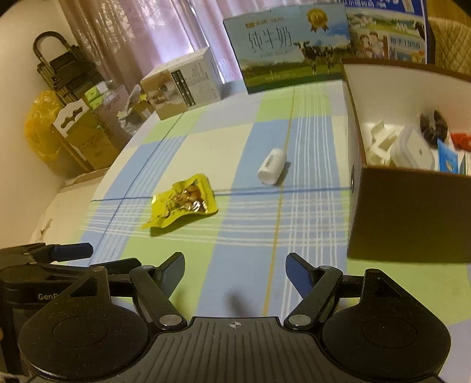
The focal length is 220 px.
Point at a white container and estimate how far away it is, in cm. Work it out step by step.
Pixel: (268, 173)
Edges: (264, 161), (282, 172)
Apparent span = sqrt((282 - 264)^2 + (172 - 161)^2) = 21 px
True span: about 2.7 cm
Distance from the camera = focal length * true span / apparent span = 220 * 2.7 / 21 = 28.3 cm
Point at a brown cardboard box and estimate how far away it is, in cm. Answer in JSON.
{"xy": [408, 214], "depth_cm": 11.8}
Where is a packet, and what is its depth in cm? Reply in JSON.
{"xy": [192, 196], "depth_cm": 30.3}
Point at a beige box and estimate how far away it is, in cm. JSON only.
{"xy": [188, 83], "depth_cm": 47.9}
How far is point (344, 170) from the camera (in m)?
0.26
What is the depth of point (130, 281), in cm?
8.0
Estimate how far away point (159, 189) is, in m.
0.36
